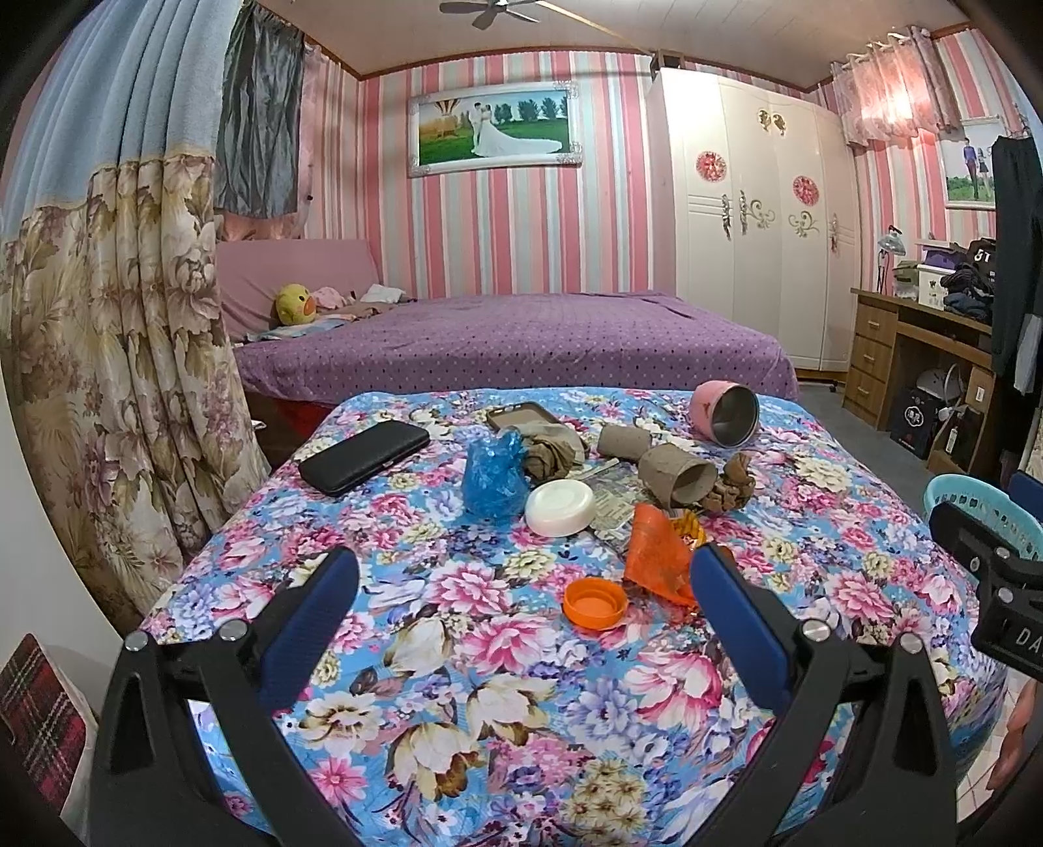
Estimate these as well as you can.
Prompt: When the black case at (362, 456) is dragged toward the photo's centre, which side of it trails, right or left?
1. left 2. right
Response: 1. left

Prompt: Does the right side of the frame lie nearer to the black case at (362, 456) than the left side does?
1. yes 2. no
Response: 2. no

